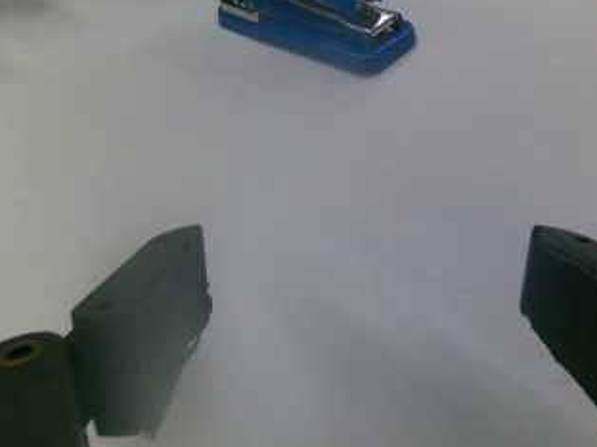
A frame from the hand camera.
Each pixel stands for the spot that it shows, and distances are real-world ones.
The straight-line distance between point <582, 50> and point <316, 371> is 22.4 centimeters.
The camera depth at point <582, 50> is 21.7 centimeters.
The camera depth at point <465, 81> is 21.3 centimeters.
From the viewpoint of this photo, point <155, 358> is 7.3 centimeters away.
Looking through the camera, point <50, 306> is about 16.1 centimeters away.
